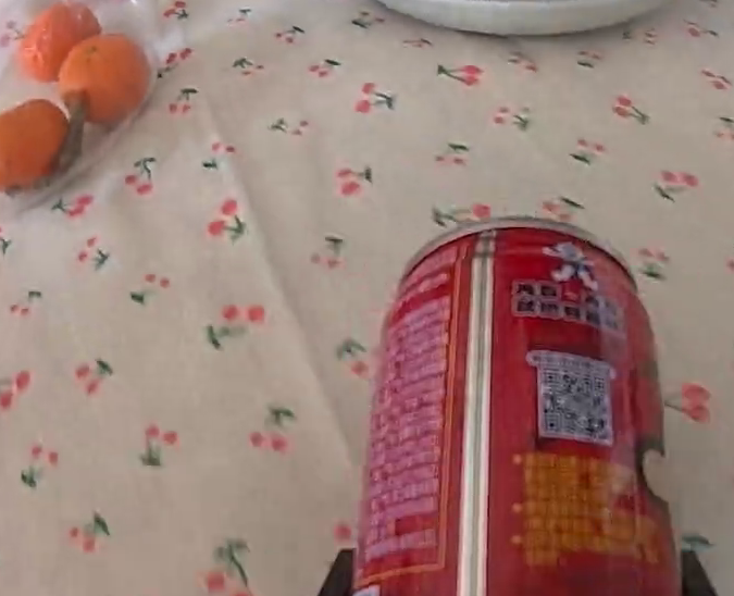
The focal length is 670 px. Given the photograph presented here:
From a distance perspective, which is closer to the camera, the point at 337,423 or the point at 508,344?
the point at 508,344

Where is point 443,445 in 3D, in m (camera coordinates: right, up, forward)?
(0.010, -0.019, 0.085)

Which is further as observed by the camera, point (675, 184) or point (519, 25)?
point (519, 25)

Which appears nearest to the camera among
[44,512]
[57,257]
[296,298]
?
[44,512]

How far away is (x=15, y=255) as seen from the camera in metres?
0.222

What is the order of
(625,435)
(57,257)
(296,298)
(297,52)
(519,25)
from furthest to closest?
(297,52) > (519,25) > (57,257) > (296,298) > (625,435)

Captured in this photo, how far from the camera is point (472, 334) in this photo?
0.093 metres

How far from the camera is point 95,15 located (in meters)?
0.279

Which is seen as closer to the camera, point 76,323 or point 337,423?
point 337,423

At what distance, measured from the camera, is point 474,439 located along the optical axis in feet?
0.274

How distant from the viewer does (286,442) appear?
16.8 cm

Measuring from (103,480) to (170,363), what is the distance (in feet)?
0.124

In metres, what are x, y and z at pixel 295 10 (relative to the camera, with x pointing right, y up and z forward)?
(-0.037, 0.130, 0.284)

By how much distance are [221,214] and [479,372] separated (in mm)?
149

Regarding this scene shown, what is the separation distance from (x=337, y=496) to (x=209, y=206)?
0.366ft

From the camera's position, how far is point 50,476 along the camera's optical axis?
0.557 ft

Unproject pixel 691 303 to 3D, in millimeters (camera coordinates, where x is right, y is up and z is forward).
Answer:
(95, 0, 182)

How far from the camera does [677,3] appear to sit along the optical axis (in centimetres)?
27.6

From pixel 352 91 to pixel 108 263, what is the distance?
0.359ft

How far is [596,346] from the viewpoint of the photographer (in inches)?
3.56

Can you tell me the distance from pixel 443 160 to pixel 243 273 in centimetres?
7.7

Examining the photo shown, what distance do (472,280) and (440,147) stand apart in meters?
0.140

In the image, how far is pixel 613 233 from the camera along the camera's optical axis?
0.198 m
